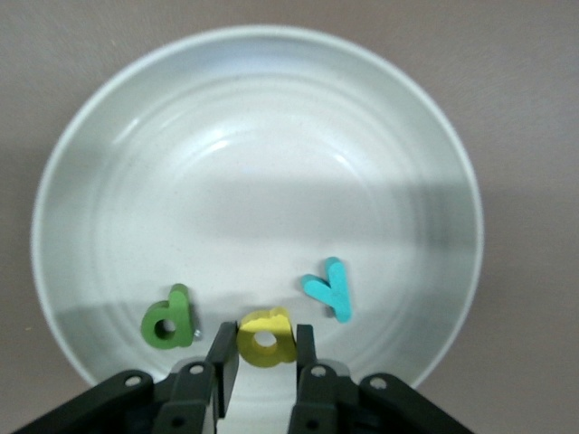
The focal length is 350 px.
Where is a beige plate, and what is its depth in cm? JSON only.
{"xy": [261, 182], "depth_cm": 16.9}
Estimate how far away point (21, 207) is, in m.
0.164
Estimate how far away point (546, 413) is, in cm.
22.4
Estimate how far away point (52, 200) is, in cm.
14.2
